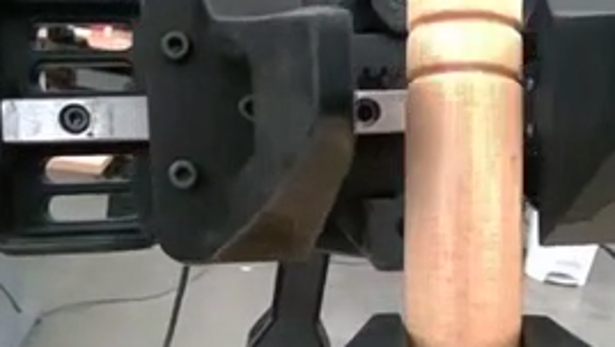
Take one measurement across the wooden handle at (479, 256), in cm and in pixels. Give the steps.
Actual size: about 1.5 cm
Edges: (404, 256), (521, 257)
Apparent size = sqrt((521 - 404)^2 + (257 - 256)^2) = 117 px
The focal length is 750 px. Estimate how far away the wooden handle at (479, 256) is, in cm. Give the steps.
Depth = focal length * actual size / apparent size = 750 * 1.5 / 117 = 9.6 cm
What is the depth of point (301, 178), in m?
0.104
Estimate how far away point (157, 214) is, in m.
0.147
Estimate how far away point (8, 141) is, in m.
0.156
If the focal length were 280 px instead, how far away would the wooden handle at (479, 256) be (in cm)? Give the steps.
Depth = focal length * actual size / apparent size = 280 * 1.5 / 117 = 3.6 cm
